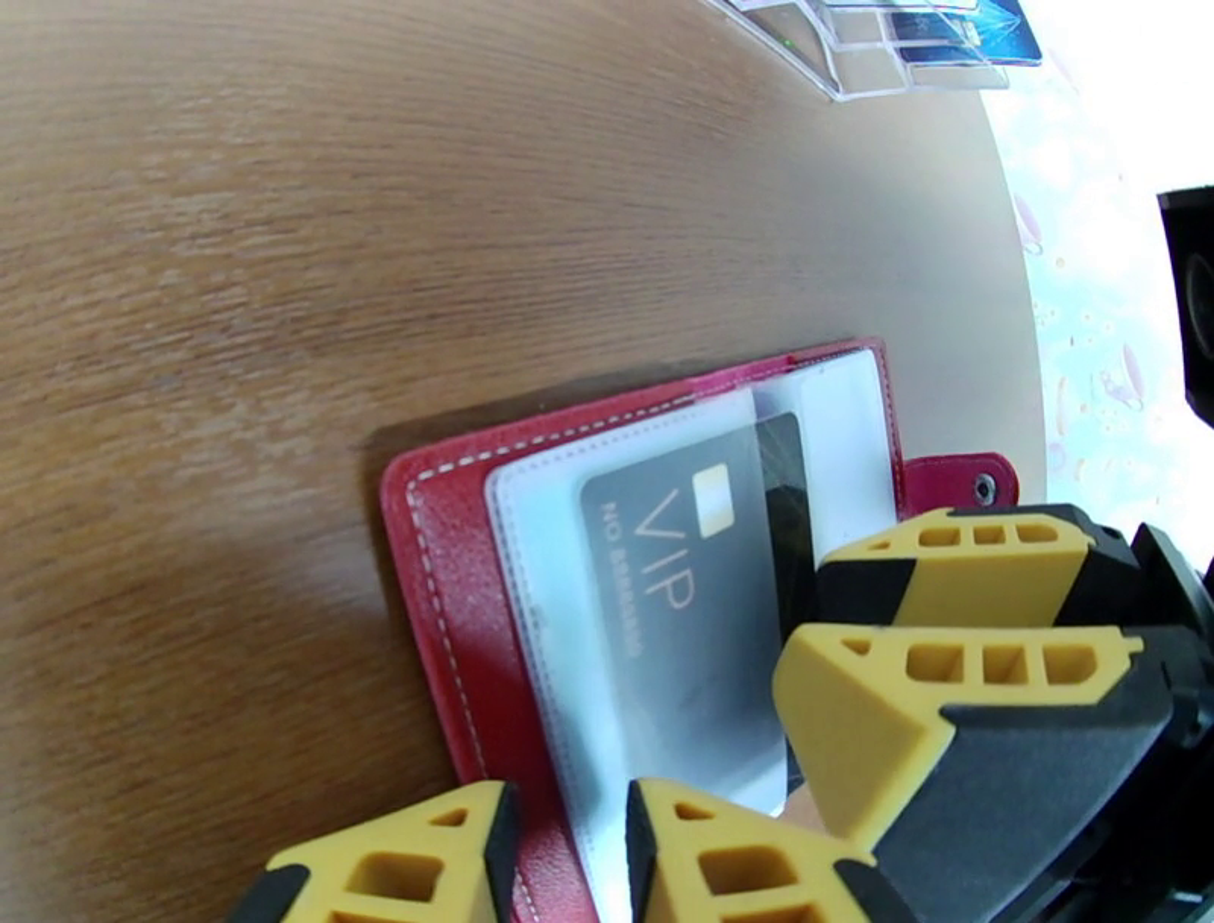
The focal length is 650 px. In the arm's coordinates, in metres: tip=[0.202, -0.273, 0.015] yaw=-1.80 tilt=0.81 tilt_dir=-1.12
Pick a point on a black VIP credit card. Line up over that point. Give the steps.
Black VIP credit card: pixel (680, 536)
Spot straight below the gripper: (564, 776)
Gap right in the image ≈ 0.025 m
Gap up in the image ≈ 0.039 m
Image right, in the arm's axes = (cos(yaw), sin(yaw)) = (cos(-1.80), sin(-1.80)) = (-0.227, -0.974)
Image up, in the arm's axes = (-sin(yaw), cos(yaw)) = (0.974, -0.227)
Move = gap right * image right + gap up * image up = 0.025 * (-0.227, -0.974) + 0.039 * (0.974, -0.227) = (0.032, -0.033) m
New position = tip + move = (0.202, -0.273) + (0.032, -0.033) = (0.234, -0.306) m
Distance to move = sqrt(0.032^2 + (-0.033)^2) = 0.046 m
Lined up before the move (within 0.02 m)? 0.046 >= 0.02, so no
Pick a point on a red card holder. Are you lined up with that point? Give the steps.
Red card holder: pixel (431, 495)
Spot straight below the gripper: (564, 776)
Gap right in the image ≈ -0.021 m
Gap up in the image ≈ 0.046 m
Image right, in the arm's axes = (cos(yaw), sin(yaw)) = (cos(-1.80), sin(-1.80)) = (-0.227, -0.974)
Image up, in the arm's axes = (-sin(yaw), cos(yaw)) = (0.974, -0.227)
Move = gap right * image right + gap up * image up = -0.021 * (-0.227, -0.974) + 0.046 * (0.974, -0.227) = (0.050, 0.010) m
New position = tip + move = (0.202, -0.273) + (0.050, 0.010) = (0.252, -0.263) m
Distance to move = sqrt(0.050^2 + 0.010^2) = 0.051 m
Lined up (within 0.02 m)? 0.051 >= 0.02, so no
